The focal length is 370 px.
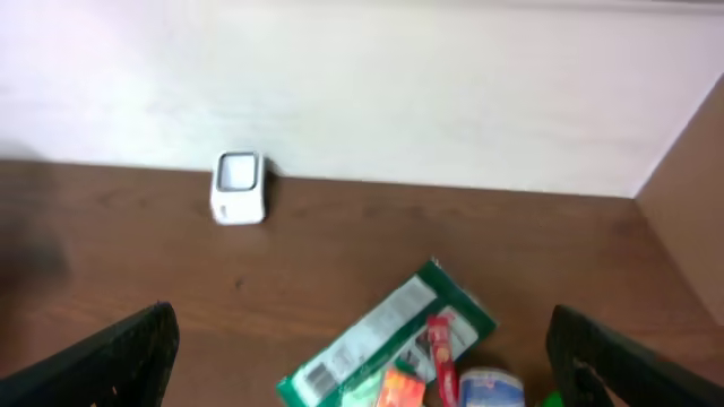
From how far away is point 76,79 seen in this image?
658 mm

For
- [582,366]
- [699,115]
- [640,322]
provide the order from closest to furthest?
[582,366], [640,322], [699,115]

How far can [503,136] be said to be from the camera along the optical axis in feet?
2.224

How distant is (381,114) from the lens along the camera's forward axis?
66.5 centimetres

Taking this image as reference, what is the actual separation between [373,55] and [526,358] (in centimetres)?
51.1

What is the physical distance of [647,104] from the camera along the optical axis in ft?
2.012

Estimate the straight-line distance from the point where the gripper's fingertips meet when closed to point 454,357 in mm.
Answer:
466

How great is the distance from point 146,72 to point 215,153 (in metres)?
0.187

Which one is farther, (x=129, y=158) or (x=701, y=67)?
(x=129, y=158)

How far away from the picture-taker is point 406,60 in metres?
0.592

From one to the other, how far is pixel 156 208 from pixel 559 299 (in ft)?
2.419

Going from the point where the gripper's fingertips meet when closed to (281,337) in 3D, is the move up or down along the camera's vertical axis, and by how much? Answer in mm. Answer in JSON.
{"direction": "down", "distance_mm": 162}

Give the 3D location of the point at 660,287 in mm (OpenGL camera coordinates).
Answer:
(499, -142, -601)

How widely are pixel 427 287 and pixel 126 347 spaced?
1.733ft

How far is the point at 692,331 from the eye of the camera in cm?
54.9

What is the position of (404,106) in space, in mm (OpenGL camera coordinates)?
(81, 169, -651)

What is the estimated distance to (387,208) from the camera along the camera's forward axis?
2.368 ft

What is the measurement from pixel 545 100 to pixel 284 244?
1.694 feet

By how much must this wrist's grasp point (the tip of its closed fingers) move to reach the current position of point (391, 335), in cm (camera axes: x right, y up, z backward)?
(4.7, -15.2, -41.9)

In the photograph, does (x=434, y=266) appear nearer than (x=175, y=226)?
Yes

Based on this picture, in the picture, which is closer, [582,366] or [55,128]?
[582,366]

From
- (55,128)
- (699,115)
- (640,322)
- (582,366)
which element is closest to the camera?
(582,366)

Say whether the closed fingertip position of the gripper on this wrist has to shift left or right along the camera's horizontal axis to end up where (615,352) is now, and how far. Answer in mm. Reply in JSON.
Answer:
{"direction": "right", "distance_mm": 50}

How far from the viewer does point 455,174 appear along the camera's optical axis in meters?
0.749

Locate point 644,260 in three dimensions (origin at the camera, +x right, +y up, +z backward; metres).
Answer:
(0.504, -0.103, -0.641)

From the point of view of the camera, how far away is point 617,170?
28.03 inches

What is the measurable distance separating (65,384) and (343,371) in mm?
466
